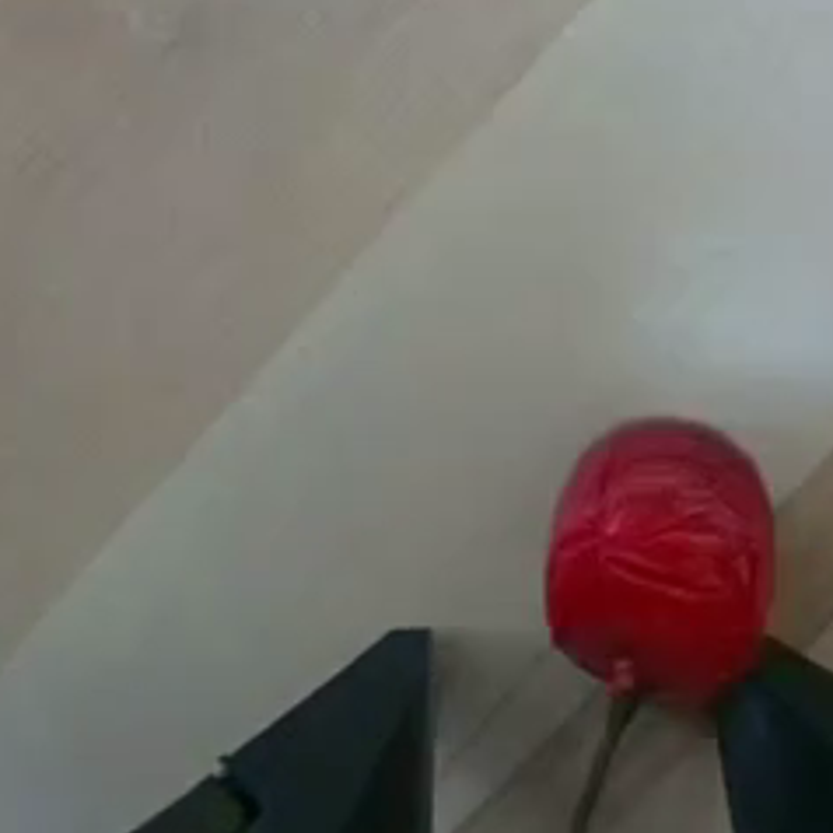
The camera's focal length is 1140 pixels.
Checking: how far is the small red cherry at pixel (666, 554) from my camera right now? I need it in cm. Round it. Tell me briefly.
9 cm or so.
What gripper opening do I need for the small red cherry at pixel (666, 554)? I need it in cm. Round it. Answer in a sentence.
My estimate is 2 cm.
